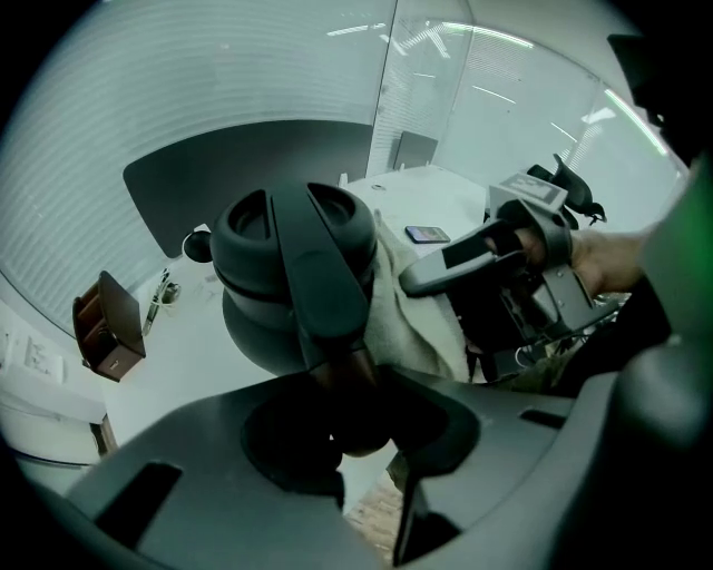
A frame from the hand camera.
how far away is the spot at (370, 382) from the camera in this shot 7.2 centimetres
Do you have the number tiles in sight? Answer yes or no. no
